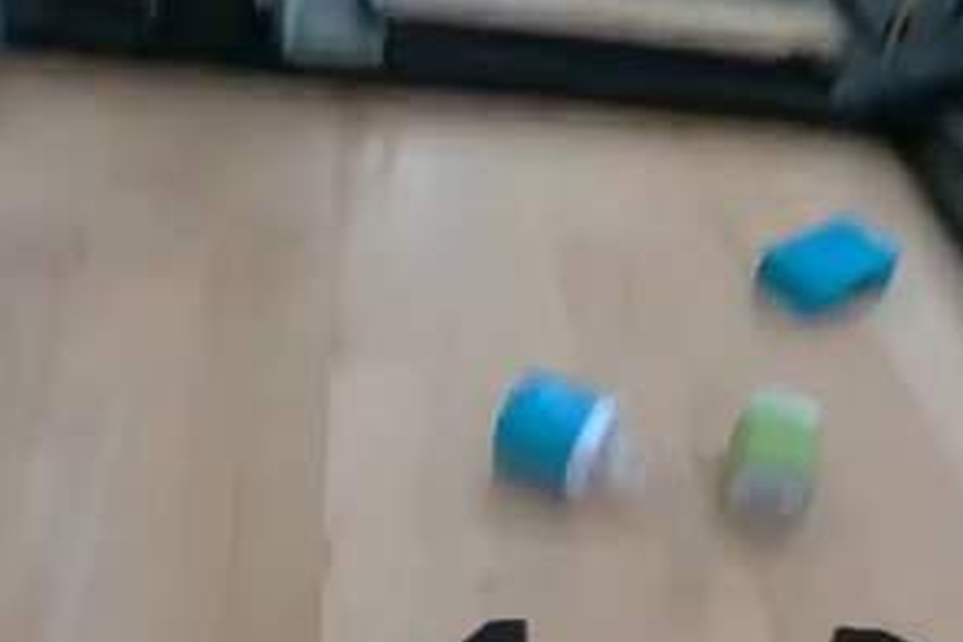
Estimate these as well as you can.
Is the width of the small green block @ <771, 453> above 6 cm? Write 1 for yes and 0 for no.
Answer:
0
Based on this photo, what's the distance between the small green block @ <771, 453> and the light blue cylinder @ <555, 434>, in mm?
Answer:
73 mm.
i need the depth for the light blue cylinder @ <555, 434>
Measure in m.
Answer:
0.343 m.
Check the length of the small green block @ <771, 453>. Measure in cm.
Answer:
4.4 cm.
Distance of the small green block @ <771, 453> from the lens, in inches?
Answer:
13.9 in.
